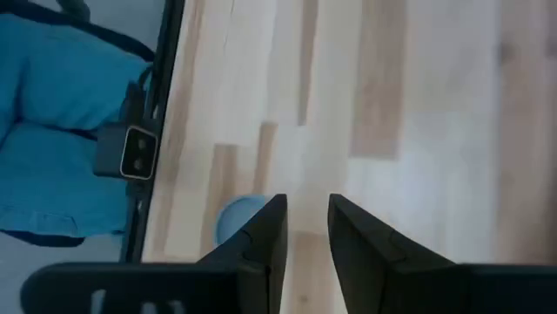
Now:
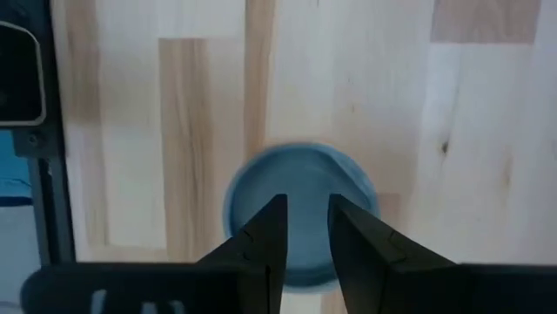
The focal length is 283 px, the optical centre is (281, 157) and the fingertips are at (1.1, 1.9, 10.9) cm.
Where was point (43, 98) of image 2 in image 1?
[152, 167]
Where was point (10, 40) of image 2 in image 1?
[146, 138]
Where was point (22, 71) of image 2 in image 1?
[149, 154]
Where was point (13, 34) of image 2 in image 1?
[147, 136]
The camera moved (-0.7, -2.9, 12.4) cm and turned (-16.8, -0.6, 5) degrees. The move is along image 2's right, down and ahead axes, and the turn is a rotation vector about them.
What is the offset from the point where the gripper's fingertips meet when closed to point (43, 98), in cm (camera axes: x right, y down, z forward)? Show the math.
In image 1: (152, 167)
Lens distortion: small
With the camera's turn undone = (152, 167) rotated by (16.8, 0.6, -5) degrees = (150, 94)
Shift in x = 150 - 43 = 107 px
Pixels from centre = 150 - 281 = -131 px
Depth = (focal length * move right - pixels from centre * move ahead) / shift = (283 * (-0.7) - (-131) * 12.4) / 107 = (-198.1 - (-1624.4)) / 107 = 1426.3 / 107 = 13.3 cm
Right of the camera ≈ -11.4 cm
Down from the camera ≈ -2.8 cm
Offset = (right, down, depth) - fingertips = (-11.4, -2.8, 13.3) - (1.1, 1.9, 10.9) = (-12.5, -4.7, 2.4) cm
Between the fingers? no
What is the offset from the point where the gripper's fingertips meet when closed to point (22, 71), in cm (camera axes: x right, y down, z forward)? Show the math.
In image 1: (149, 154)
Lens distortion: small
With the camera's turn undone = (149, 154) rotated by (16.8, 0.6, -5) degrees = (144, 81)
Shift in x = 144 - 22 = 122 px
Pixels from centre = 144 - 281 = -137 px
Depth = (focal length * move right - pixels from centre * move ahead) / shift = (283 * (-0.7) - (-137) * 12.4) / 122 = (-198.1 - (-1698.8)) / 122 = 1500.7 / 122 = 12.3 cm
Right of the camera ≈ -11.4 cm
Down from the camera ≈ -3.8 cm
Offset = (right, down, depth) - fingertips = (-11.4, -3.8, 12.3) - (1.1, 1.9, 10.9) = (-12.5, -5.7, 1.4) cm
Between the fingers? no
